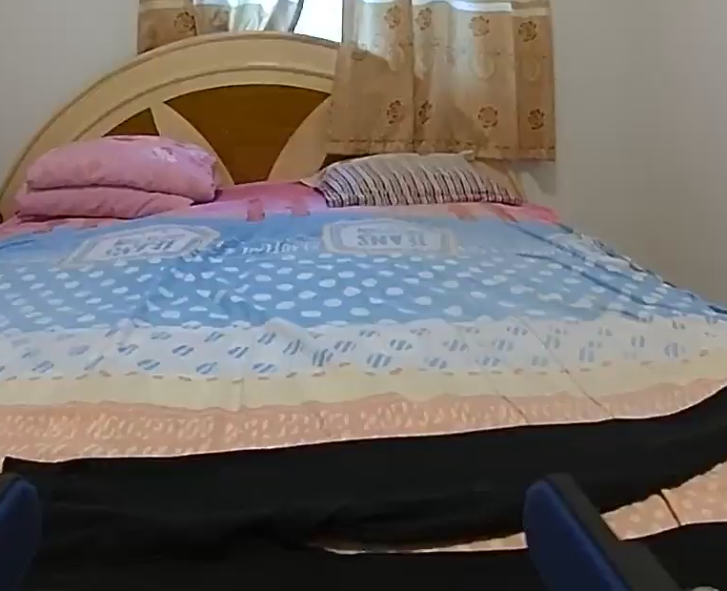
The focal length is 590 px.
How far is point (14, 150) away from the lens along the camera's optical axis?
5.994ft

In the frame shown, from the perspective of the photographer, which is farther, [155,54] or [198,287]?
[155,54]

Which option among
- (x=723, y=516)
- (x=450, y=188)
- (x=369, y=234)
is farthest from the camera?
(x=450, y=188)

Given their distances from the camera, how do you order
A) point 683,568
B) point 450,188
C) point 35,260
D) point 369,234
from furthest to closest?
1. point 450,188
2. point 369,234
3. point 35,260
4. point 683,568

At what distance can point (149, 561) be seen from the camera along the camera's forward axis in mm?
349

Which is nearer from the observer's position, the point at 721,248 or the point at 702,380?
the point at 702,380

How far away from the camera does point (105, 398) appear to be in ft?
1.94

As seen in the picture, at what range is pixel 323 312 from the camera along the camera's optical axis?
0.87 metres

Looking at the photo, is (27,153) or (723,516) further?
(27,153)

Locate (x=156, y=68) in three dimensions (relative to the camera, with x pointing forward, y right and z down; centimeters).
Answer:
(180.8, -68.7, -79.0)

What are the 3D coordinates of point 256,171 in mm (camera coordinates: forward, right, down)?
(1971, -363, -433)

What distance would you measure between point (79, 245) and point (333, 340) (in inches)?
30.35

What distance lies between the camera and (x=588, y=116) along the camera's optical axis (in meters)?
2.14

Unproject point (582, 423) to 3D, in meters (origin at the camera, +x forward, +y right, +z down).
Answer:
(0.559, 0.227, 0.127)

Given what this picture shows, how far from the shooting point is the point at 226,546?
14.34 inches

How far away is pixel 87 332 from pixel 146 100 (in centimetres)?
134.7

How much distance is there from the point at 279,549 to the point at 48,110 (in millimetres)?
1991

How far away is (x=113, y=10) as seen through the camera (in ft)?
5.77

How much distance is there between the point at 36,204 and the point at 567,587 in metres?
1.71

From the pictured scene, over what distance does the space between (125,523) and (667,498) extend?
433mm

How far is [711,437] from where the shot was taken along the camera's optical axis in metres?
0.50

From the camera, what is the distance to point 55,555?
0.35 meters

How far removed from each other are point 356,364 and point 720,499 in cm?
43.5
